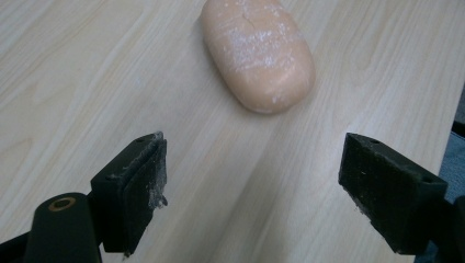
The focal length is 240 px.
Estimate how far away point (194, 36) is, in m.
0.170
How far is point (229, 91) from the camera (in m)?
0.160
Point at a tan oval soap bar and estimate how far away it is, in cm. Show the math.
Position in the image: (256, 42)
Edge pixels: (220, 69), (297, 27)
Size in pixels = sqrt((297 - 220)^2 + (69 - 27)^2) = 88 px
Physical size: about 5.5 cm
Distance = focal length * physical size / size in pixels = 240 * 5.5 / 88 = 15.0 cm
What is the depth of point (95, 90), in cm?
15.5
